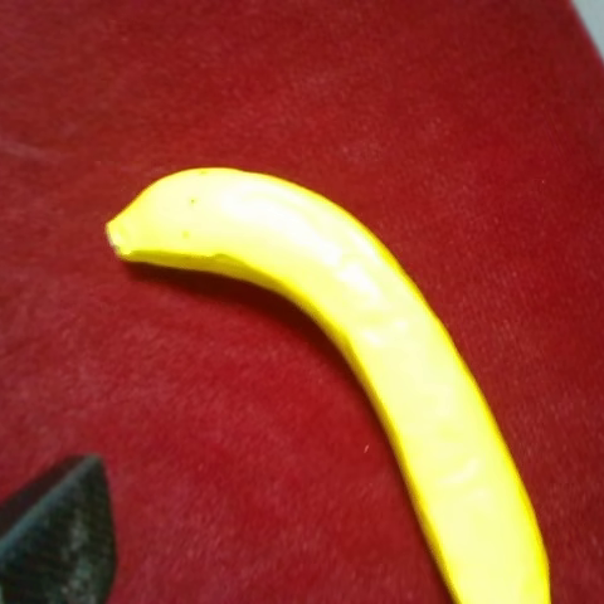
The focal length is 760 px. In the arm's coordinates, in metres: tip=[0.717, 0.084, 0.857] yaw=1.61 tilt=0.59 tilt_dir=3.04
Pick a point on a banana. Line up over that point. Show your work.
Banana: pixel (261, 229)
Where the gripper would land: (356, 475)
Offset right in the picture ≈ -0.031 m
Offset up in the picture ≈ 0.073 m
Picture right, in the arm's axes = (cos(yaw), sin(yaw)) = (cos(1.61), sin(1.61)) = (-0.039, 0.999)
Picture up, in the arm's axes = (-sin(yaw), cos(yaw)) = (-0.999, -0.039)
Move = offset right * picture right + offset up * picture up = -0.031 * (-0.039, 0.999) + 0.073 * (-0.999, -0.039) = (-0.072, -0.034) m
New position = tip + move = (0.717, 0.084) + (-0.072, -0.034) = (0.645, 0.050) m
Length of the move = sqrt((-0.072)^2 + (-0.034)^2) = 0.080 m
Lined up to begin with (within 0.02 m)? 0.080 >= 0.02, so no
